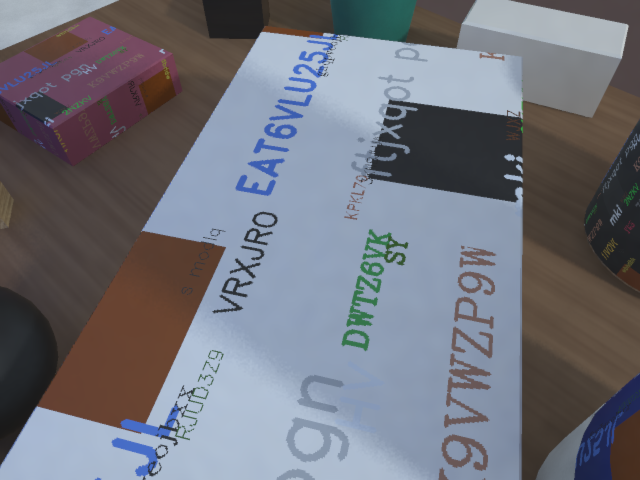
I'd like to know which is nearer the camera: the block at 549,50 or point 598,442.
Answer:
Point 598,442.
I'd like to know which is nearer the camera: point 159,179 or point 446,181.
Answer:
Point 446,181.
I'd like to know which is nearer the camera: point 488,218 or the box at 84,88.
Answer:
Point 488,218.
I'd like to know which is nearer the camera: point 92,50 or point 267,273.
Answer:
Point 267,273.
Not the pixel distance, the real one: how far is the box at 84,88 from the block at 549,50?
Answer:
25.3cm.
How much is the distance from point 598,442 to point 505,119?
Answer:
11.8cm.
